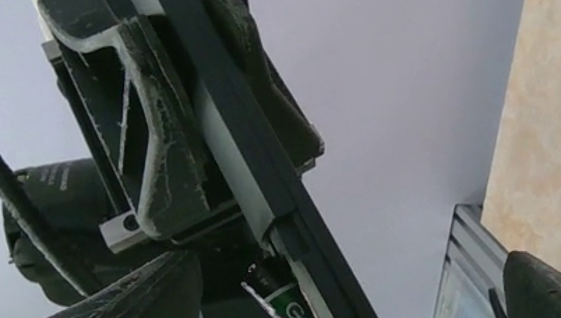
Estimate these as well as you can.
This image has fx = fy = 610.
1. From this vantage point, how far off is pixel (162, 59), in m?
The distance from the camera to pixel (162, 59) is 0.136 m.
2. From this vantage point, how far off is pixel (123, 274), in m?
The distance from the camera to pixel (123, 274) is 0.287 m.
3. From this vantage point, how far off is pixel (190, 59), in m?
The distance from the camera to pixel (190, 59) is 0.137 m.
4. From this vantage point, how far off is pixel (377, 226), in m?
The distance from the camera to pixel (377, 226) is 0.733 m.
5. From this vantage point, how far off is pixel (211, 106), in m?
The distance from the camera to pixel (211, 106) is 0.137 m.
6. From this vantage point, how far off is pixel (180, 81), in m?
The distance from the camera to pixel (180, 81) is 0.140 m.
